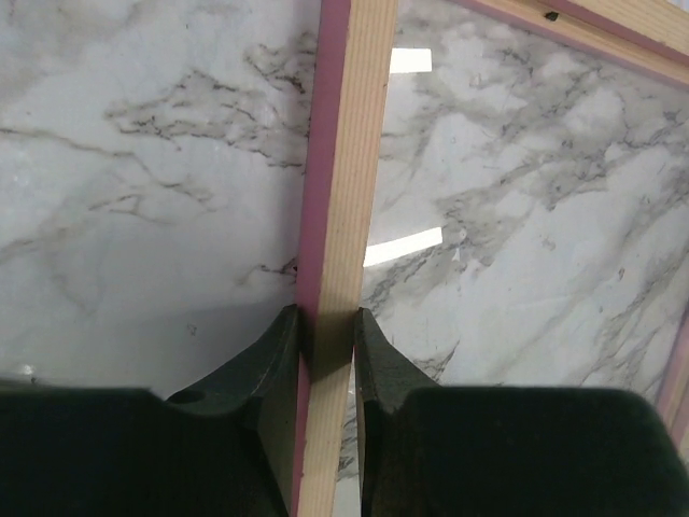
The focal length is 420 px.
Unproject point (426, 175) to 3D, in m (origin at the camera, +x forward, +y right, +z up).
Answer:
(0.165, 0.031, 0.035)

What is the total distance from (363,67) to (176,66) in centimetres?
5.2

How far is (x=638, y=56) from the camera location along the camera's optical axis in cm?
20.4

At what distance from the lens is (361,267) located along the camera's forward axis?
137 millimetres

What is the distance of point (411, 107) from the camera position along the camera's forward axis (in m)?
0.154

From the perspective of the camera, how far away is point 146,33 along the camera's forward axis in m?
0.110

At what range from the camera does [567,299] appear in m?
0.236

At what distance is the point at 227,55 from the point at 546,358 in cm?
22.2

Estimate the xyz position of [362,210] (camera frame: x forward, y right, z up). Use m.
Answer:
(0.132, 0.004, 0.016)

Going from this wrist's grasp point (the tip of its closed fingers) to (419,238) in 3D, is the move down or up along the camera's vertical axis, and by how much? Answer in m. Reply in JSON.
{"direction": "up", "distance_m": 0.029}

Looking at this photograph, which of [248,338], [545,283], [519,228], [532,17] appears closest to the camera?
[248,338]

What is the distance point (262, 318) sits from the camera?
0.484 ft

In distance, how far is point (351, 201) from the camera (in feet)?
0.423

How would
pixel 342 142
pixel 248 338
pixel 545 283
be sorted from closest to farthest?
pixel 342 142 → pixel 248 338 → pixel 545 283

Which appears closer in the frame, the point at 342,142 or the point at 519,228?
the point at 342,142

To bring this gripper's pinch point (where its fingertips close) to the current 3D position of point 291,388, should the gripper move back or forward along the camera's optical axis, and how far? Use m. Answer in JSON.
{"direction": "back", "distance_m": 0.045}

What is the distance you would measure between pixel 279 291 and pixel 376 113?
0.221 feet

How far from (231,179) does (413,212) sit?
2.85 inches

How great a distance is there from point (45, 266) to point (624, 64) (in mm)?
256

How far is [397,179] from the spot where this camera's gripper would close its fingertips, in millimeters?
58

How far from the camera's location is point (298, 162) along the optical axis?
0.456ft

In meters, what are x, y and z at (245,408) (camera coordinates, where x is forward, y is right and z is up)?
(0.065, -0.016, -0.022)

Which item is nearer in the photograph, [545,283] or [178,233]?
[178,233]

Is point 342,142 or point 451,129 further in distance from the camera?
point 451,129

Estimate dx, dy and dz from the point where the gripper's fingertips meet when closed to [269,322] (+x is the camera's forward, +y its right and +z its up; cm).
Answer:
(0.0, -2.1, -0.2)

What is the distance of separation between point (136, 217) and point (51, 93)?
0.117 feet

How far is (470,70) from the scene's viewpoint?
162 millimetres
